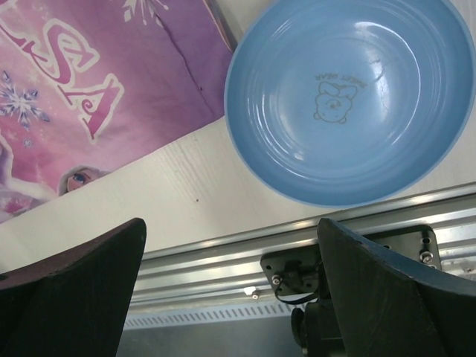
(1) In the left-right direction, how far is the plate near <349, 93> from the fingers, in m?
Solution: 0.104 m right, approximately.
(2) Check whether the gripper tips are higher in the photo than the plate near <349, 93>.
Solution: No.
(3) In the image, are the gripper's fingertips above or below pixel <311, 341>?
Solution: In the image, the gripper's fingertips are above pixel <311, 341>.
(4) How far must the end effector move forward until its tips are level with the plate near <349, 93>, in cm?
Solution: Something like 14.5 cm.
